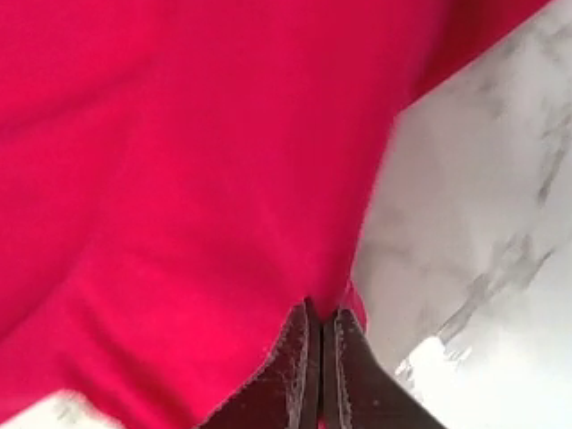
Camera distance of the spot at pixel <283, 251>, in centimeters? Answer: The camera sees the spot at pixel <283, 251> at a depth of 21.1 cm.
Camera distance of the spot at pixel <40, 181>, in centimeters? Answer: The camera sees the spot at pixel <40, 181> at a depth of 23.5 cm.
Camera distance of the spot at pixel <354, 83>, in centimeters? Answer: The camera sees the spot at pixel <354, 83> at a depth of 18.5 cm.
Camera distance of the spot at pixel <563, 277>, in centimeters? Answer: The camera sees the spot at pixel <563, 277> at a depth of 17.2 cm.
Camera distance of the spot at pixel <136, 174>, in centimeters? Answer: The camera sees the spot at pixel <136, 174> at a depth of 22.3 cm.
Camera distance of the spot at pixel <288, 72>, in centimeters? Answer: The camera sees the spot at pixel <288, 72> at a depth of 19.2 cm.
